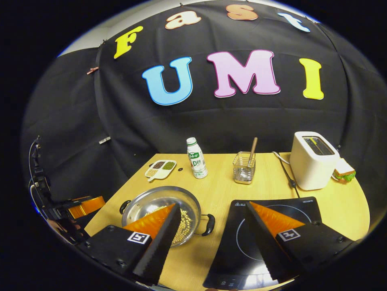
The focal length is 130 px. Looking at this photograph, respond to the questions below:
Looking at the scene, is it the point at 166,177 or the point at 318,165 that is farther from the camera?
the point at 166,177

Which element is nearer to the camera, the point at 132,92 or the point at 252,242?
the point at 252,242

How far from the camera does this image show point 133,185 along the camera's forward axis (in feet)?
1.918

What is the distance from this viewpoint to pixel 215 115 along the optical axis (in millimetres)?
758

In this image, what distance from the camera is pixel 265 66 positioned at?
51.3 centimetres

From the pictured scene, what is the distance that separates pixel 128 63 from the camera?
65.5cm

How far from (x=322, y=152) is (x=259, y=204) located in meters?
0.288

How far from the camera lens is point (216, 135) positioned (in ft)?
2.705

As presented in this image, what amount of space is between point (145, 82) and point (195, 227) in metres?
0.881

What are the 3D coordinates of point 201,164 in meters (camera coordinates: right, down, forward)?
(0.033, 0.096, 0.558)

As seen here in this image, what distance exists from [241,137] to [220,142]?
0.459 feet

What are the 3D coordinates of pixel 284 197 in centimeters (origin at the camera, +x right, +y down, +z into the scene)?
(31.5, 21.1, 33.9)

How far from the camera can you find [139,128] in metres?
0.850

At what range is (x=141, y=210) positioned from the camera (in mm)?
393

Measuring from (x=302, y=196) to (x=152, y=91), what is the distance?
983mm

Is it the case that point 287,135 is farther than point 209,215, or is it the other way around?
point 287,135

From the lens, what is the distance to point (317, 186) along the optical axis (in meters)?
0.276
